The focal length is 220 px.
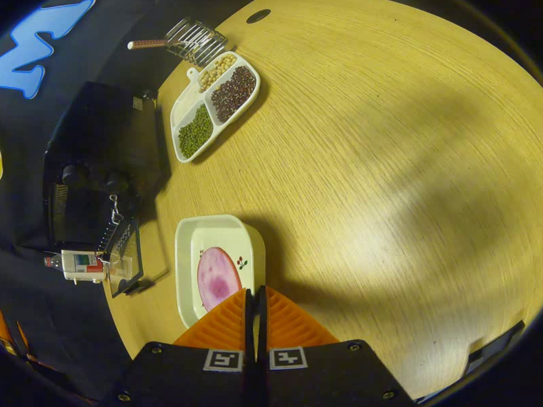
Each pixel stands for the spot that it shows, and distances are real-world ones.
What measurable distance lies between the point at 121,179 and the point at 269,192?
0.210 m

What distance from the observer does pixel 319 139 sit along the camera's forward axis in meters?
0.164

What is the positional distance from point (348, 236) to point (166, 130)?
0.355 metres

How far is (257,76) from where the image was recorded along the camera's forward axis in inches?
7.44

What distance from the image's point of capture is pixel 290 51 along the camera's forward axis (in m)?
0.189

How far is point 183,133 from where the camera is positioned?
26.9 centimetres

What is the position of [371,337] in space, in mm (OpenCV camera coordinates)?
(75, 108, 115)

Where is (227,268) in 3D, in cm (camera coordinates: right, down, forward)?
(-3.7, 6.5, 17.8)

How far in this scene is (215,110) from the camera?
0.228m

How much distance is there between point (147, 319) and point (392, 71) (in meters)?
0.587

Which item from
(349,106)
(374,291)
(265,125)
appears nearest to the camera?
(374,291)

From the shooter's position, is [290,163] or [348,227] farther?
[290,163]

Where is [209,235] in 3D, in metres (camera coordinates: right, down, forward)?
(-0.061, 0.037, 0.207)

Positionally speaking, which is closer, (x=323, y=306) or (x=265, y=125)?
(x=323, y=306)

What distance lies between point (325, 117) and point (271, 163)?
0.216 feet

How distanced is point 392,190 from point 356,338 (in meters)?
0.122

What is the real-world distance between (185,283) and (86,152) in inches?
8.73

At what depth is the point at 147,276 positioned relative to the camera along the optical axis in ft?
1.092

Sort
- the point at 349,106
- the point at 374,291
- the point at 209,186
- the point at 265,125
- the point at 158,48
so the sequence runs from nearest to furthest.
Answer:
the point at 374,291 < the point at 349,106 < the point at 265,125 < the point at 209,186 < the point at 158,48

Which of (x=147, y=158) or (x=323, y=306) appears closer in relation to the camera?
(x=323, y=306)

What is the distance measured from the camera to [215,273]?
18.9 cm

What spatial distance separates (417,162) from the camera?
11.8 centimetres

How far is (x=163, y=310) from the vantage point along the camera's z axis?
0.290 metres
